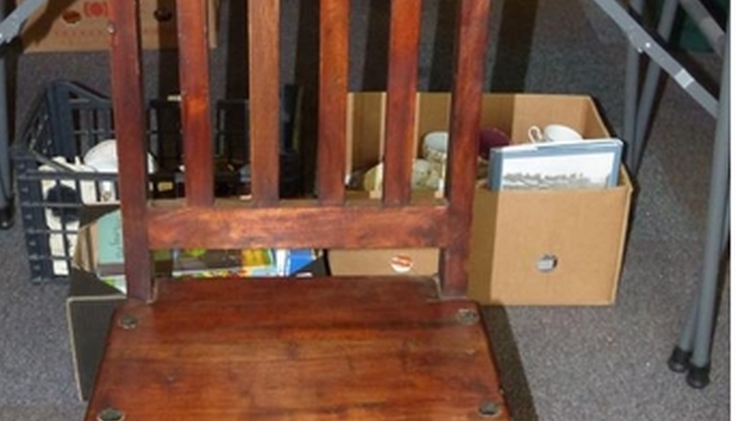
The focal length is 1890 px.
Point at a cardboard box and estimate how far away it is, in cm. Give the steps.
Pixel: (514, 218)
Edges: (353, 147), (622, 256)
Size in the image = √((622 - 353)² + (256 - 147)²) = 290 px
True size ≈ 40.9 cm
Depth = focal length · true size / size in the image = 1890 · 40.9 / 290 = 266.6 cm
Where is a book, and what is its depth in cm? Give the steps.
Pixel: (557, 164)
Edges: (491, 168), (619, 162)
Size in the image = √((619 - 491)² + (168 - 162)²) = 128 px
True size ≈ 18.0 cm
Depth = focal length · true size / size in the image = 1890 · 18.0 / 128 = 265.8 cm
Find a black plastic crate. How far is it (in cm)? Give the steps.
Pixel: (87, 185)
Edges: (16, 187), (297, 121)
Size in the image = √((297 - 16)² + (187 - 121)²) = 289 px
True size ≈ 41.6 cm
Depth = focal length · true size / size in the image = 1890 · 41.6 / 289 = 272.1 cm
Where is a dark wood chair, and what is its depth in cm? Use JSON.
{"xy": [301, 357], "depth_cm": 197.7}
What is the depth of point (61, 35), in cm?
343.9
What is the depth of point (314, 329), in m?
2.012
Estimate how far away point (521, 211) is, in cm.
260.0
